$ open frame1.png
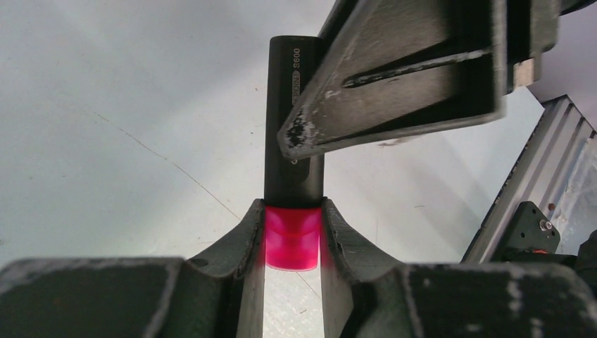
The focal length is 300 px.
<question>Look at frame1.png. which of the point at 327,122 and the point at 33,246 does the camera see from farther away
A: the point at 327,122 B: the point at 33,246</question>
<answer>B</answer>
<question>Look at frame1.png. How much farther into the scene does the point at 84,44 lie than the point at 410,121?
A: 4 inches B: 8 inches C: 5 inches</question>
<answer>C</answer>
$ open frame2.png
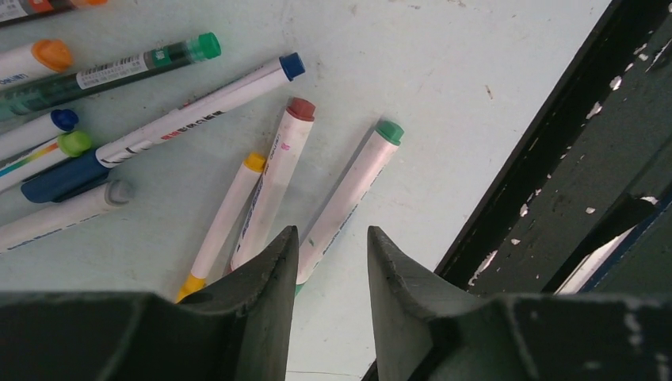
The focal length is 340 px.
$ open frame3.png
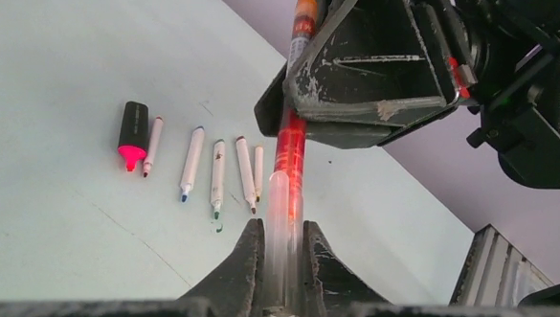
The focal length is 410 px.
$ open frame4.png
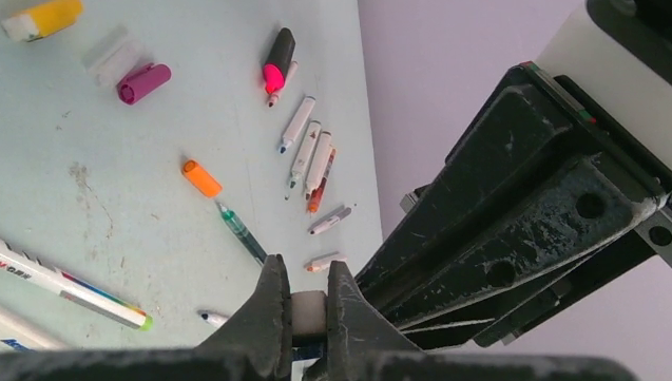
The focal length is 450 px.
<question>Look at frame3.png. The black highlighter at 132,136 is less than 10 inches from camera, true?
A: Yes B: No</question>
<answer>B</answer>
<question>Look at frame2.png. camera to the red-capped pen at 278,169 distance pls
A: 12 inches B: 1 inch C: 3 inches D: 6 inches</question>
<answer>D</answer>
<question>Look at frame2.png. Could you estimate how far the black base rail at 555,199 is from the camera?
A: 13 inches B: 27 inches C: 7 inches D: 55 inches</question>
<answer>C</answer>
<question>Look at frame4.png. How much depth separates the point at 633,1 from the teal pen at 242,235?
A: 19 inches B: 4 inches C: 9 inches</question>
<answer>C</answer>
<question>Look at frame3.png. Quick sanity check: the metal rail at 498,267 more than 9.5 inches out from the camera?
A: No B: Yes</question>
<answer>B</answer>
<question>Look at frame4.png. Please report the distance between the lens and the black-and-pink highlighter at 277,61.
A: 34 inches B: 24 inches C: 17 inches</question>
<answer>C</answer>
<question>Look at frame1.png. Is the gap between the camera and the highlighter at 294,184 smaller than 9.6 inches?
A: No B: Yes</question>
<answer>B</answer>
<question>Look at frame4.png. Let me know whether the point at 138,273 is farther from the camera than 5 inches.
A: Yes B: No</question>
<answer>A</answer>
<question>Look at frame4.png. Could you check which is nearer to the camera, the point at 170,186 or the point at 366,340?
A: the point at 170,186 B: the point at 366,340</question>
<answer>B</answer>
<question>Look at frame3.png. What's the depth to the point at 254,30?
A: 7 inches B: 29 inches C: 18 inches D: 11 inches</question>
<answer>B</answer>
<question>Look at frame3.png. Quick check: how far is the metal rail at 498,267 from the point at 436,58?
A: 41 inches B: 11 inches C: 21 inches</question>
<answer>C</answer>
